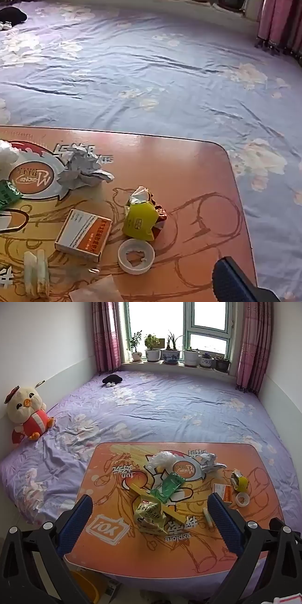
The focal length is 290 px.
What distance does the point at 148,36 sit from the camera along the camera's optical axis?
4.679ft

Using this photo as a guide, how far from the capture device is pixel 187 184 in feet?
1.29

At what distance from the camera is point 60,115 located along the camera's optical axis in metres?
0.87

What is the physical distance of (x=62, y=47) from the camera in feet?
4.10

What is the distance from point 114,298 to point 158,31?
148.1cm

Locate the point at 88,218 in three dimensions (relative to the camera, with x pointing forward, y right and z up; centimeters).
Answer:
(30.8, -7.0, -7.6)

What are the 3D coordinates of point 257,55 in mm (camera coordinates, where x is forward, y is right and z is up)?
(1446, 602, 531)

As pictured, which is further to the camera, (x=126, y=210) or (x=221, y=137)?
(x=221, y=137)

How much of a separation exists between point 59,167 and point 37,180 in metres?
0.04

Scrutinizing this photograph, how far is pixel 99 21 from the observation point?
151.6 cm

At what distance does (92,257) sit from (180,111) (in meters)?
0.77

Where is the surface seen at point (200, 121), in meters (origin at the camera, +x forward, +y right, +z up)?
(0.963, 0.171, 0.100)

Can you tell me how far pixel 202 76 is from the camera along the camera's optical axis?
47.34 inches

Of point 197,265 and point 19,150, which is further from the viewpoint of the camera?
point 19,150

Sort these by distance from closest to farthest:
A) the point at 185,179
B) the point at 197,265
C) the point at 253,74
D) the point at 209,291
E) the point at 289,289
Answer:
the point at 209,291 → the point at 197,265 → the point at 185,179 → the point at 289,289 → the point at 253,74

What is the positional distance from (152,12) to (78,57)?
0.73 meters

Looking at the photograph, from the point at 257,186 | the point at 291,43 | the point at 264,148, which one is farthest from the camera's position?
the point at 291,43

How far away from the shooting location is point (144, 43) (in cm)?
136.6

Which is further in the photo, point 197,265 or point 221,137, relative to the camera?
point 221,137

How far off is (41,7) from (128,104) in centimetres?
119.6

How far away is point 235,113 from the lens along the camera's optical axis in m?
1.03

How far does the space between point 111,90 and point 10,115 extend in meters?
0.37

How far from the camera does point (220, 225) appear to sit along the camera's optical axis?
349mm
